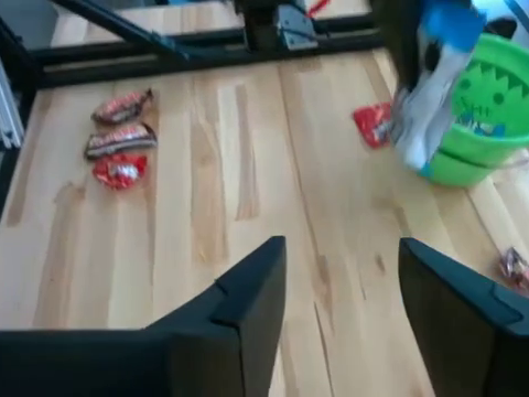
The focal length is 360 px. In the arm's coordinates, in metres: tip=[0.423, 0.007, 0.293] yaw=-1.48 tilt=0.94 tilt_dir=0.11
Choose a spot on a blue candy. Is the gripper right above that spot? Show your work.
Blue candy: at (446, 26)
Spot straight below the gripper: (336, 379)
Gap right in the picture ≈ 0.039 m
Gap up in the picture ≈ 0.088 m
Picture right, in the arm's axes = (cos(yaw), sin(yaw)) = (cos(-1.48), sin(-1.48)) = (0.091, -0.996)
Picture up, in the arm's axes = (-sin(yaw), cos(yaw)) = (0.996, 0.091)
Move = gap right × picture right + gap up × picture up = 0.039 × (0.091, -0.996) + 0.088 × (0.996, 0.091) = (0.091, -0.031) m
Goal = tip + move = (0.423, 0.007) + (0.091, -0.031) = (0.514, -0.024) m
Length of the move = √(0.091² + (-0.031)²) = 0.096 m
Lined up (within 0.02 m)? 0.096 ≥ 0.02, so no
